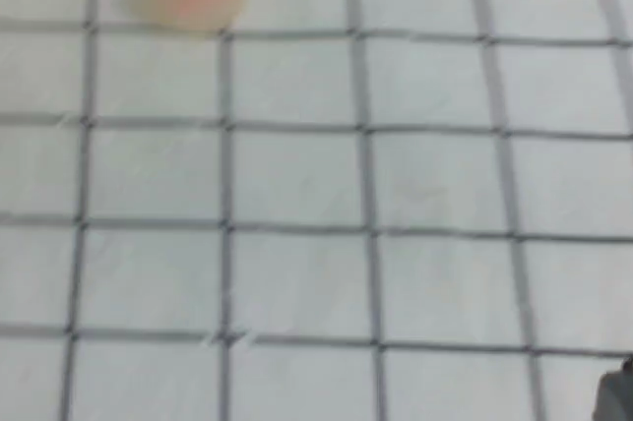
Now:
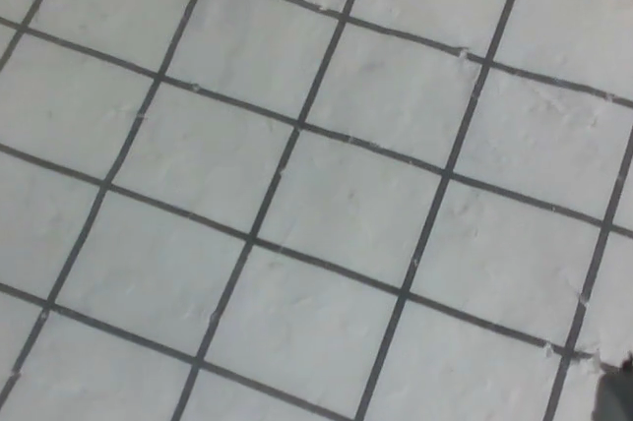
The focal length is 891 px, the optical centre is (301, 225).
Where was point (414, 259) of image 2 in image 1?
[73, 300]
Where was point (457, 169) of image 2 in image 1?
[88, 216]
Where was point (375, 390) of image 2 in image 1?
out of view
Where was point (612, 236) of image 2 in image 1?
[234, 234]
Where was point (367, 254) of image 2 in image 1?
[28, 308]
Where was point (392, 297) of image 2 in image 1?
[62, 338]
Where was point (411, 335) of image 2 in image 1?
[89, 365]
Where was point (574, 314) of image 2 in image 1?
[220, 305]
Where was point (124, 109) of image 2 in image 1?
out of view
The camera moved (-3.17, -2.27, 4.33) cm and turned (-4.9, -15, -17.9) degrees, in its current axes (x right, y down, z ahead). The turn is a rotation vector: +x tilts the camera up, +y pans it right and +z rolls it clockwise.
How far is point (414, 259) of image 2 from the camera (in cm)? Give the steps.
Match in image 1: (73, 300)
Lens distortion: small
Without the rotation = (73, 300) rotated by (4.9, 15, 17.9) degrees = (308, 188)
Shift in x = 308 - 414 = -106 px
Pixels from centre = 308 - 301 = 7 px
Depth = (focal length * move right - pixels from centre * move ahead) / shift = (891 * (-3.17) - 7 * 4.33) / (-106) = (-2824.47 - 30.31) / (-106) = -2854.78 / (-106) = 26.9 cm
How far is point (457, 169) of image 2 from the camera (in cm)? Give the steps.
Match in image 1: (88, 216)
Lens distortion: small
Without the rotation = (88, 216) rotated by (4.9, 15, 17.9) degrees = (346, 113)
Shift in x = 346 - 457 = -111 px
Pixels from centre = 346 - 301 = 45 px
Depth = (focal length * move right - pixels from centre * move ahead) / shift = (891 * (-3.17) - 45 * 4.33) / (-111) = (-2824.47 - 194.85) / (-111) = -3019.32 / (-111) = 27.2 cm
